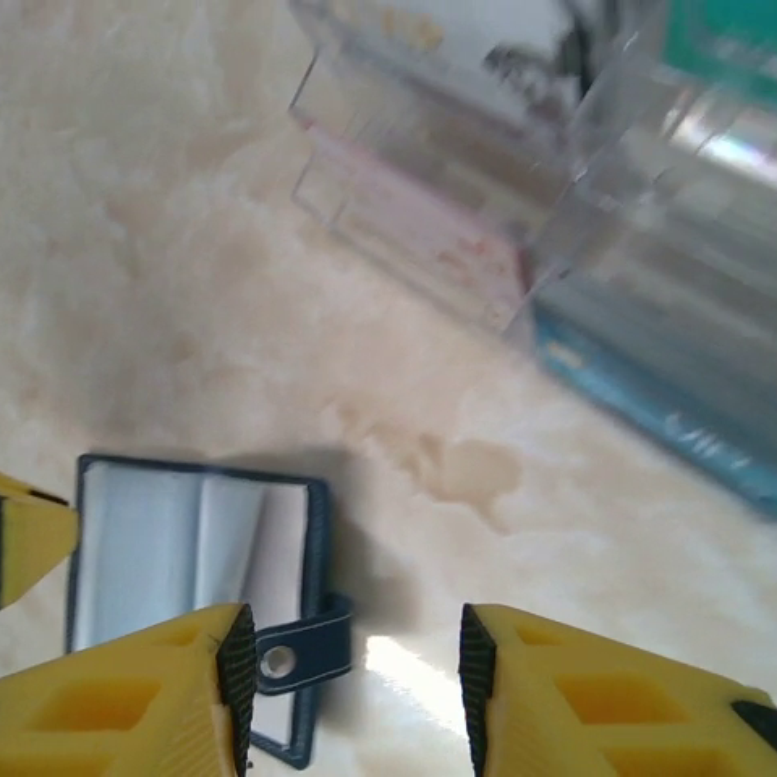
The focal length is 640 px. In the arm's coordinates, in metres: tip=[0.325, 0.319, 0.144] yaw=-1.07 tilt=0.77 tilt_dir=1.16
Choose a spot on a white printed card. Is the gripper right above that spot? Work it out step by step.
White printed card: at (484, 33)
Where the gripper would land: (566, 549)
Offset right in the image ≈ 0.008 m (measured in the arm's xy plane; from this camera angle, the point appears left of the landing spot)
Offset up in the image ≈ 0.122 m
Image right, in the arm's axes = (cos(yaw), sin(yaw)) = (cos(-1.07), sin(-1.07)) = (0.480, -0.877)
Image up, in the arm's axes = (-sin(yaw), cos(yaw)) = (0.877, 0.480)
Move = offset right * image right + offset up * image up = 0.008 * (0.480, -0.877) + 0.122 * (0.877, 0.480) = (0.111, 0.052) m
New position = tip + move = (0.325, 0.319) + (0.111, 0.052) = (0.436, 0.371) m
Distance to move = sqrt(0.111^2 + 0.052^2) = 0.123 m
Lined up (within 0.02 m)? 0.123 >= 0.02, so no
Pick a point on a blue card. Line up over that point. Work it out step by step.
Blue card: at (679, 429)
Where the gripper would land: (566, 549)
Offset right in the image ≈ 0.037 m
Offset up in the image ≈ 0.036 m
Image right, in the arm's axes = (cos(yaw), sin(yaw)) = (cos(-1.07), sin(-1.07)) = (0.480, -0.877)
Image up, in the arm's axes = (-sin(yaw), cos(yaw)) = (0.877, 0.480)
Move = offset right * image right + offset up * image up = 0.037 * (0.480, -0.877) + 0.036 * (0.877, 0.480) = (0.049, -0.015) m
New position = tip + move = (0.325, 0.319) + (0.049, -0.015) = (0.374, 0.304) m
Distance to move = sqrt(0.049^2 + (-0.015)^2) = 0.051 m
Lined up before moving (within 0.02 m)? 0.051 >= 0.02, so no
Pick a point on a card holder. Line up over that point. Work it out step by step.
Card holder: at (185, 534)
Where the gripper would land: (566, 549)
Offset right in the image ≈ -0.158 m
Offset up in the image ≈ 0.000 m
Image right, in the arm's axes = (cos(yaw), sin(yaw)) = (cos(-1.07), sin(-1.07)) = (0.480, -0.877)
Image up, in the arm's axes = (-sin(yaw), cos(yaw)) = (0.877, 0.480)
Move = offset right * image right + offset up * image up = -0.158 * (0.480, -0.877) + 0.000 * (0.877, 0.480) = (-0.076, 0.139) m
New position = tip + move = (0.325, 0.319) + (-0.076, 0.139) = (0.249, 0.458) m
Distance to move = sqrt((-0.076)^2 + 0.139^2) = 0.158 m
Lined up before moving (within 0.02 m)? 0.158 >= 0.02, so no
